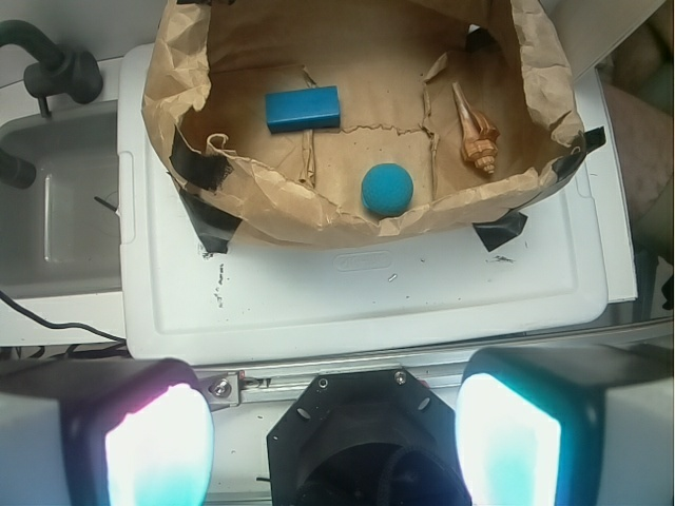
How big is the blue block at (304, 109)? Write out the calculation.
Actual span ≈ 6.1 cm
Opposite edges: (265, 113), (339, 106)
Apparent span = √((339 − 265)² + (113 − 106)²) = 74 px
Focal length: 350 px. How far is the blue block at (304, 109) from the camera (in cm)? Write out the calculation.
Distance = focal length × actual span / apparent span = 350 × 6.1 / 74 = 28.9 cm
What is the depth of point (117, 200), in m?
0.307
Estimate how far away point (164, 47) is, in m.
0.188
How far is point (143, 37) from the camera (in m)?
0.307
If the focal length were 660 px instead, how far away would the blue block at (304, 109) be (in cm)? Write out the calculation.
Distance = focal length × actual span / apparent span = 660 × 6.1 / 74 = 54.4 cm
